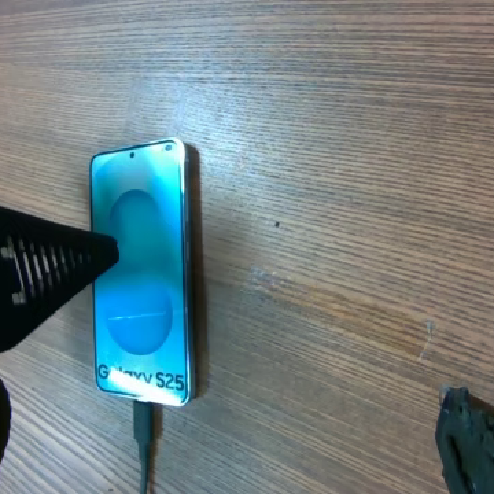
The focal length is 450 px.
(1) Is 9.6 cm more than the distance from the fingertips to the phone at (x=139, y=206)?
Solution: no
